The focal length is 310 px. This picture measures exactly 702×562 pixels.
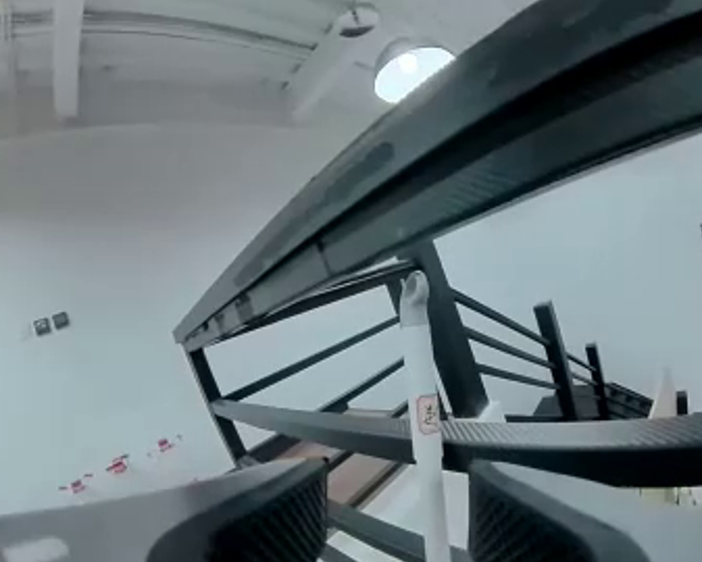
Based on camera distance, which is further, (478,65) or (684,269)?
(684,269)

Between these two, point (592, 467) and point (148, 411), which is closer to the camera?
point (592, 467)

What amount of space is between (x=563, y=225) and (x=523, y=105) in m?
5.494

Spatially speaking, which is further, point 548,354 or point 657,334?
point 657,334

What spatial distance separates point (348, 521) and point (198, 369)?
1.966 feet

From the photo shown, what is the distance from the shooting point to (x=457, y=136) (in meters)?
0.143

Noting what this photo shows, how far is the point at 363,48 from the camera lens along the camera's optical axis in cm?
227.5

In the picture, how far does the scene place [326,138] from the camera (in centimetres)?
319.2

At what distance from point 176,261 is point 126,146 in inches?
36.80

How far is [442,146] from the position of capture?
0.493 feet

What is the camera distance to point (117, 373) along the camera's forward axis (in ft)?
5.603

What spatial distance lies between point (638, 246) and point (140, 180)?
19.690 feet

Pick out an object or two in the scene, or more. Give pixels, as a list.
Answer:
- handle [430,492]

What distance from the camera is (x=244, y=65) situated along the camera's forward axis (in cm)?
244.9

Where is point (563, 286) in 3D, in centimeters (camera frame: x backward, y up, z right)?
(-451.5, -3.7, 353.3)

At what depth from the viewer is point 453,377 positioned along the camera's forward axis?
4.774 feet

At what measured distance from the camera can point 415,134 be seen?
0.514ft

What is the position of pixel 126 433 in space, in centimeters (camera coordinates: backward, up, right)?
(-162.3, -89.0, -140.5)
